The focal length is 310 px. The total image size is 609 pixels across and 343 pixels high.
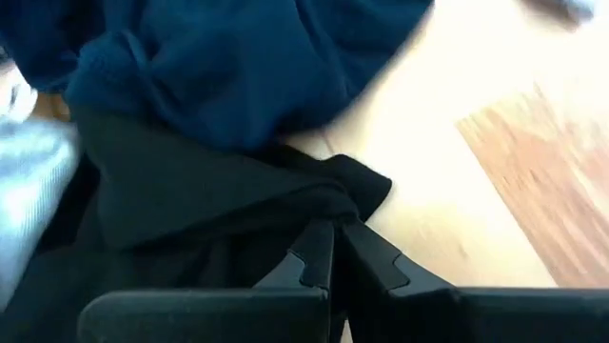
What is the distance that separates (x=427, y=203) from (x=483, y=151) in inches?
0.97

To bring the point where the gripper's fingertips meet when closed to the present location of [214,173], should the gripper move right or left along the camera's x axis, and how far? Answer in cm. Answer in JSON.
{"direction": "left", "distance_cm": 4.3}

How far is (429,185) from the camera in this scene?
0.103 m

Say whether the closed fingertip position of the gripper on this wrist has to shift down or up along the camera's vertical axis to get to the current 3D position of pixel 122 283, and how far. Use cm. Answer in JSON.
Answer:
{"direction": "down", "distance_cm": 2.1}

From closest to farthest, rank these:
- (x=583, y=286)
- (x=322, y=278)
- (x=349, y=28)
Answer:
(x=322, y=278), (x=583, y=286), (x=349, y=28)

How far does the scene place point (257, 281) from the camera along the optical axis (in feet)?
0.354

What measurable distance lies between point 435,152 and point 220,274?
0.085 m

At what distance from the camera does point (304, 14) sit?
0.367 ft

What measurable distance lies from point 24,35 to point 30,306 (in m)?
0.114

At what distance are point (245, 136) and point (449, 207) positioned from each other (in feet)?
0.243

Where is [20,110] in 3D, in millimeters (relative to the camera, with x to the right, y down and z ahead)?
(-138, -30, 146)

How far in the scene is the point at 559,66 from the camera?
9.9cm

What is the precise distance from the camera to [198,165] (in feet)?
0.365

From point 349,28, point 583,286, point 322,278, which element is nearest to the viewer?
point 322,278

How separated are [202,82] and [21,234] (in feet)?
0.312

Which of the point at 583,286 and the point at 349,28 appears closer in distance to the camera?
the point at 583,286

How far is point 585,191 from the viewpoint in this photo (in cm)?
9.2

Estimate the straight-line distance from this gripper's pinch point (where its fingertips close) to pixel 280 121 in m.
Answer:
0.043

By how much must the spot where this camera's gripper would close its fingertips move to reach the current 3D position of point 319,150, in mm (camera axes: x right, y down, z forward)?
(-6, -28, 5)

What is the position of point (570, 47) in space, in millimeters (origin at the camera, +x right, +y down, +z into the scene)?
(85, -41, 99)

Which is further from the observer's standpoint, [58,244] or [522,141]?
[58,244]

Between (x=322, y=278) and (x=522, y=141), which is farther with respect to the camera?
(x=522, y=141)

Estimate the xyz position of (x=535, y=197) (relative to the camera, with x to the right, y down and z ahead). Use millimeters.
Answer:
(71, 7, 95)

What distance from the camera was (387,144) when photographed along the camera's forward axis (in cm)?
10.9

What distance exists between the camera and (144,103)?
0.120 metres

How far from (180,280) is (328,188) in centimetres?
6.2

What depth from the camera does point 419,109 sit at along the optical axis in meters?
0.108
